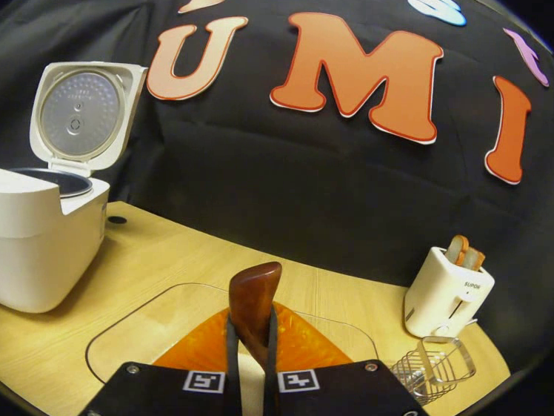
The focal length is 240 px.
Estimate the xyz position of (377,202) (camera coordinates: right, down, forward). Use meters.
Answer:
(0.203, -0.011, 0.445)

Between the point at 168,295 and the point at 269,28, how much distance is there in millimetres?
620

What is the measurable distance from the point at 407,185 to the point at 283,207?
26.5 cm

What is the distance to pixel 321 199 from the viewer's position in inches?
18.56

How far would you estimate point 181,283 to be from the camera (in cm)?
33.0

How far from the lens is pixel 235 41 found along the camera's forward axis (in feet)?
1.324

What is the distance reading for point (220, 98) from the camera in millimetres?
448

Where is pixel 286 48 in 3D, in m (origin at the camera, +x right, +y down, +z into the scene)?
(0.032, -0.375, 0.387)

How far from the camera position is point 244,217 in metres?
0.529

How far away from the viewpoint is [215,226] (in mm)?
556

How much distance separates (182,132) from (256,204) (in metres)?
0.259

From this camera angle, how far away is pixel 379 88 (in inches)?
14.53

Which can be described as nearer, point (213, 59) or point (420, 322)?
point (420, 322)

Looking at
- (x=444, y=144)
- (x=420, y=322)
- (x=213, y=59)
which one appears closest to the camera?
(x=420, y=322)

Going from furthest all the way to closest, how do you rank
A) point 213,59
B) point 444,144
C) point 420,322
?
point 213,59
point 444,144
point 420,322

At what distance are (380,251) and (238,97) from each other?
0.479 m

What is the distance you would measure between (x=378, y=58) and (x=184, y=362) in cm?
54.9

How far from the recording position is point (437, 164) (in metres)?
0.388

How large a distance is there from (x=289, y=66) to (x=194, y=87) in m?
0.223

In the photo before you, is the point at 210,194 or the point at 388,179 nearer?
the point at 388,179

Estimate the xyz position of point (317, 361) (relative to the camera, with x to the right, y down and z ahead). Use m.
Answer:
(0.018, 0.069, 0.075)

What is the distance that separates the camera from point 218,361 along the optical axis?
0.074 metres

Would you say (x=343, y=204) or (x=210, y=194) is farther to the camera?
(x=210, y=194)
